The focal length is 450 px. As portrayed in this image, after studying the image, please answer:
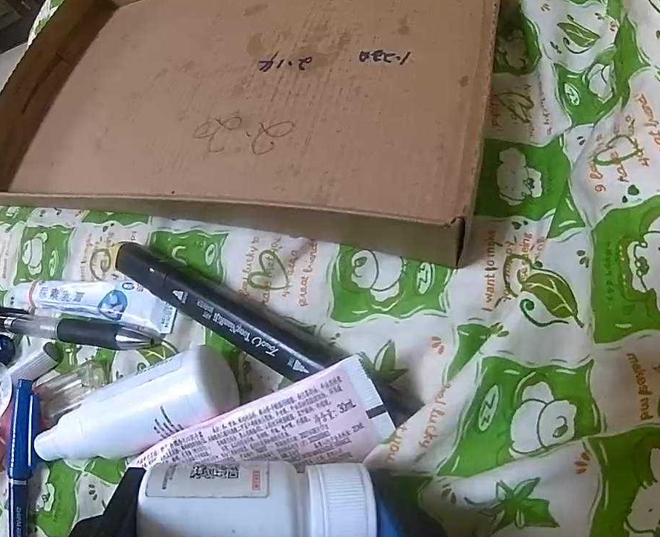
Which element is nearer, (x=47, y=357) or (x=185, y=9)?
(x=47, y=357)

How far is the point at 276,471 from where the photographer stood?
0.098 m

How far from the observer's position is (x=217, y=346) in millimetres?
169

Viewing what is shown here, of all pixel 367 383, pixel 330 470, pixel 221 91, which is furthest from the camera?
pixel 221 91

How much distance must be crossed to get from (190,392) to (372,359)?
0.206 feet

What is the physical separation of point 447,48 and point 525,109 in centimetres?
4.8

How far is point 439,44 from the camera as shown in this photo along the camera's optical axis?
0.193 m

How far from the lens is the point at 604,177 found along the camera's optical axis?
0.385 ft

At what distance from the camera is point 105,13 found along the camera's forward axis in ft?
0.981

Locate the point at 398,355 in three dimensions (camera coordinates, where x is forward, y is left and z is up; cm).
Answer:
(15.0, -2.4, -2.9)

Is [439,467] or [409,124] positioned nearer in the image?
[439,467]

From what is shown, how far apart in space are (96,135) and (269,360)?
0.184m

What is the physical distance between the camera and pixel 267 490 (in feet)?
0.302

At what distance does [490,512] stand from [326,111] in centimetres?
16.7

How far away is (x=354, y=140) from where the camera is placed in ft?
0.601

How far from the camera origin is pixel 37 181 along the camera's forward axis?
0.790 feet

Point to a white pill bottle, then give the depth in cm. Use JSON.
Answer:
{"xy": [252, 526], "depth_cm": 8.6}

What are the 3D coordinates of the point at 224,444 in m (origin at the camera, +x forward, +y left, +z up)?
(0.134, 0.034, -0.056)
